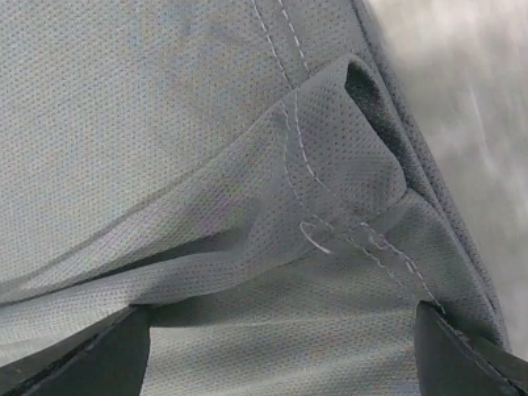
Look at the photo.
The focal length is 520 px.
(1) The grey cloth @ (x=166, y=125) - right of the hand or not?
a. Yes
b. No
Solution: b. No
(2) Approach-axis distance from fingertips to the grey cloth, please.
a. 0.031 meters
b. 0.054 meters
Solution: a. 0.031 meters
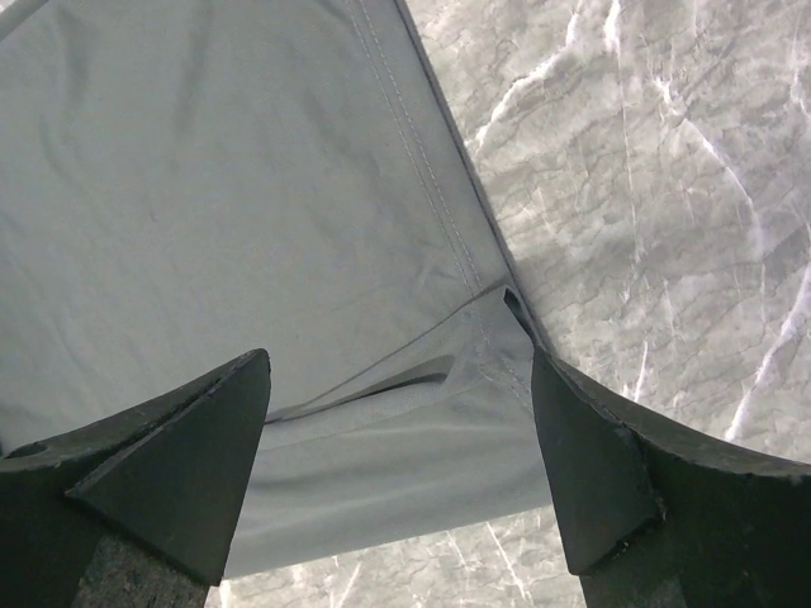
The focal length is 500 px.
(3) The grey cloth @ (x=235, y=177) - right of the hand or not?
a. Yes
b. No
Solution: b. No
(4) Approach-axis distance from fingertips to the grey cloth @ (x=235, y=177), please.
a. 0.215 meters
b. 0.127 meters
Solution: b. 0.127 meters
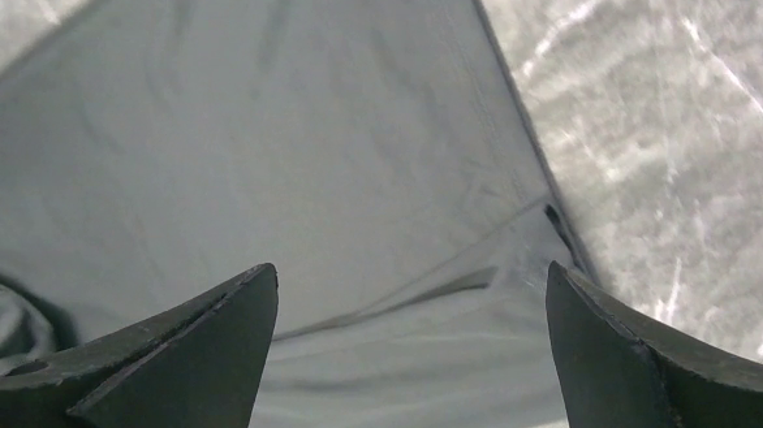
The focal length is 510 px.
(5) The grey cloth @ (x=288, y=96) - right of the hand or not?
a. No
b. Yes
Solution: a. No
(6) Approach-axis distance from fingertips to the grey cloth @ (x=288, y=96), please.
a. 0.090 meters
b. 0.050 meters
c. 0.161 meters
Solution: c. 0.161 meters
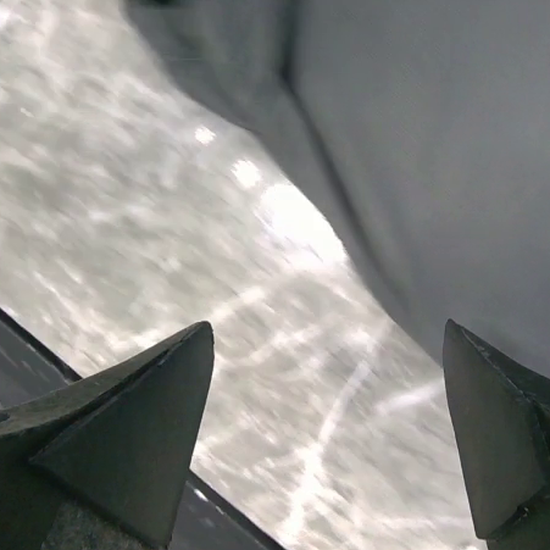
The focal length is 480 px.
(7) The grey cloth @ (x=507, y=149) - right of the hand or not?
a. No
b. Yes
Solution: b. Yes
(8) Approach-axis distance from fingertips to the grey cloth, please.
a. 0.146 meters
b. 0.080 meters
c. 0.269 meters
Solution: b. 0.080 meters
